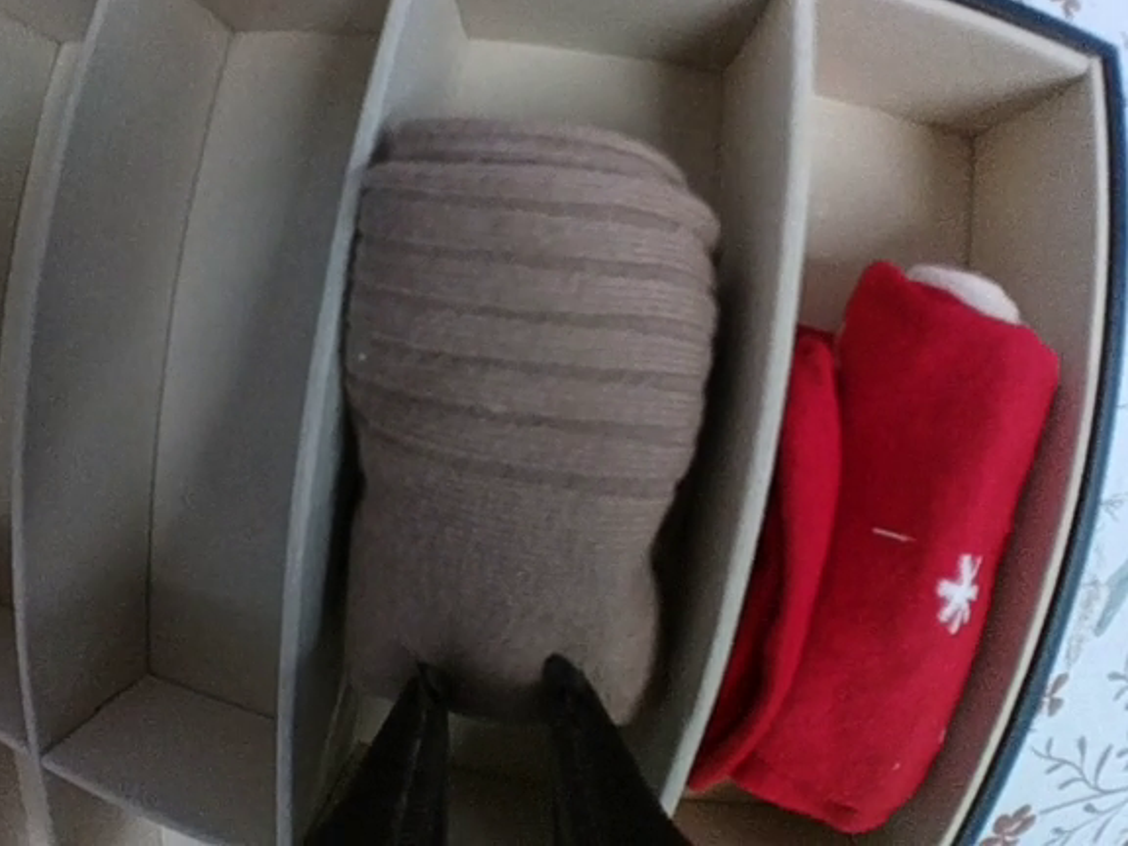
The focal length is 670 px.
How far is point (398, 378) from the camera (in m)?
0.08
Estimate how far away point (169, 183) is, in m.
0.13
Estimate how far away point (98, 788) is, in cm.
10.0
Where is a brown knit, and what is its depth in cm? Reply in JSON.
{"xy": [529, 335], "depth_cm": 8.0}
